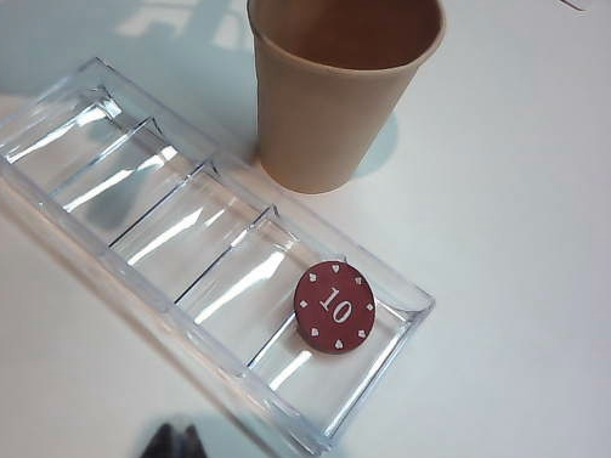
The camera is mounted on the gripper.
<question>Tell me the end-effector-frame translation to the tan paper cup.</question>
<answer>5.9 cm to the right, 1.1 cm up and 20.7 cm forward in the gripper frame.</answer>
<question>Am I to the right of the red chip, meaning I should slide left? (yes/no)</question>
<answer>no</answer>
<question>Would the gripper still be short of the red chip after advancing 9 cm in the direction it points? (yes/no)</question>
<answer>yes</answer>
